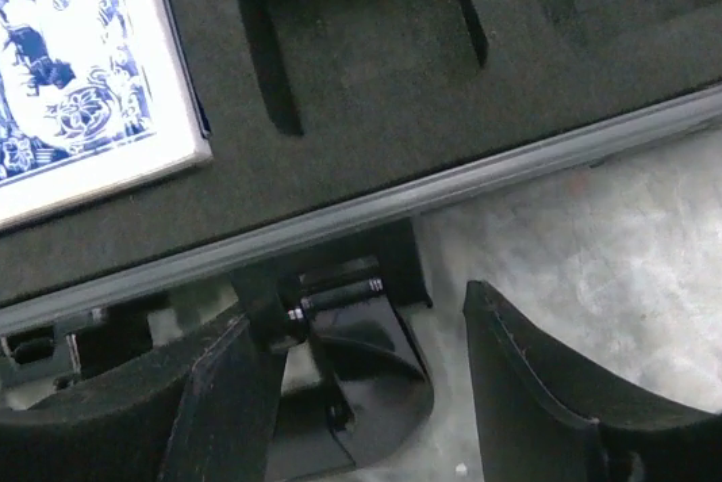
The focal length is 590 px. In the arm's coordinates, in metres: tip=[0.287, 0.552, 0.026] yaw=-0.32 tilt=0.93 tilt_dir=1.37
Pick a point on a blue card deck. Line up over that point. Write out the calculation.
Blue card deck: at (7, 103)
Going straight down, the gripper lands at: (376, 293)
Offset right in the image ~ -0.059 m
Offset up in the image ~ 0.037 m
Image right, in the arm's axes = (cos(yaw), sin(yaw)) = (cos(-0.32), sin(-0.32)) = (0.949, -0.315)
Image up, in the arm's axes = (-sin(yaw), cos(yaw)) = (0.315, 0.949)
Move = offset right * image right + offset up * image up = -0.059 * (0.949, -0.315) + 0.037 * (0.315, 0.949) = (-0.044, 0.054) m
Goal = tip + move = (0.287, 0.552) + (-0.044, 0.054) = (0.243, 0.606) m
Length of the move = sqrt((-0.044)**2 + 0.054**2) = 0.070 m
Lined up to begin with (within 0.02 m)? 0.070 >= 0.02, so no
